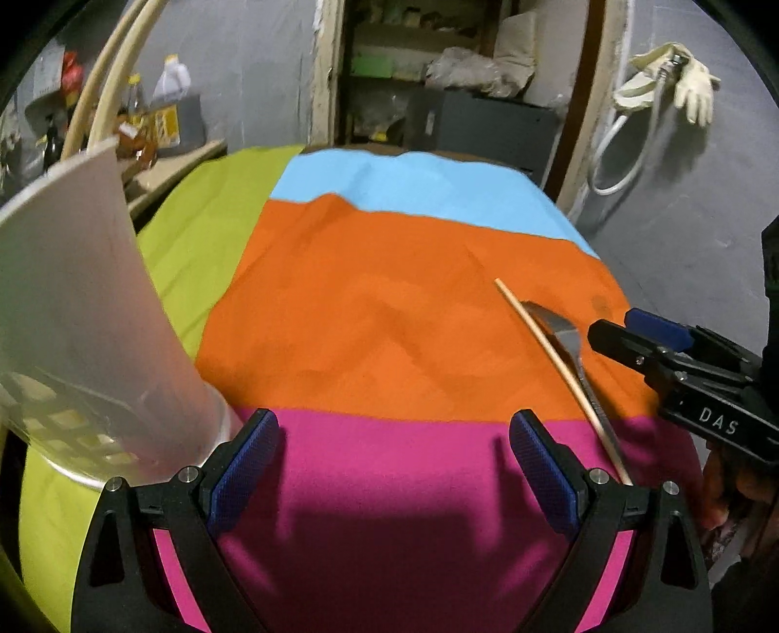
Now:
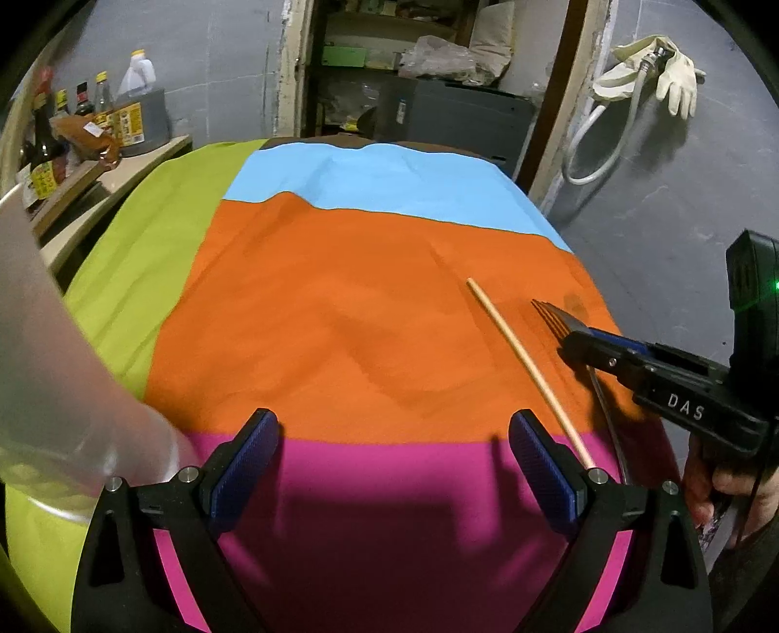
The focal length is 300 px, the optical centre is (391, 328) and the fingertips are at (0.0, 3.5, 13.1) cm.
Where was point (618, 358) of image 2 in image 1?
[646, 356]
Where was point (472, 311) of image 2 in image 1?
[506, 308]
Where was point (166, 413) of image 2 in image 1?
[219, 388]
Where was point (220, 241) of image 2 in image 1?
[268, 236]
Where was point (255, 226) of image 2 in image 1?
[302, 223]
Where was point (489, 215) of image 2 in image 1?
[519, 221]
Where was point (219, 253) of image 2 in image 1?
[267, 247]
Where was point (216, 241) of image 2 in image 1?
[264, 236]
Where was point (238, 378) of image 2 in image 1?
[288, 360]
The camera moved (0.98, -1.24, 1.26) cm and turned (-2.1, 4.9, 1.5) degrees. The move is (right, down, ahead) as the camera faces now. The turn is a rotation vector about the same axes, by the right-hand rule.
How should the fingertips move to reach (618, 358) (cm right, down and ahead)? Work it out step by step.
Match in image 1: (646, 356)
Lens distortion: too large to triangulate
Depth ≈ 13.6 cm
Right of the camera ≈ 13.1 cm
Down from the camera ≈ 1.7 cm
Offset = (right, down, depth) − fingertips = (13.1, 1.7, 13.6) − (0.0, 3.5, 13.1) = (13.1, -1.8, 0.5) cm
Between the fingers? no
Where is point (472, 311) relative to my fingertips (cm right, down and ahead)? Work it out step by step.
Match in image 1: (506, 308)
Lens distortion: too large to triangulate
Depth ≈ 19.0 cm
Right of the camera ≈ 5.3 cm
Down from the camera ≈ -1.1 cm
Offset = (right, down, depth) − fingertips = (5.3, -1.1, 19.0) − (0.0, 3.5, 13.1) = (5.3, -4.6, 5.9) cm
Between the fingers? no
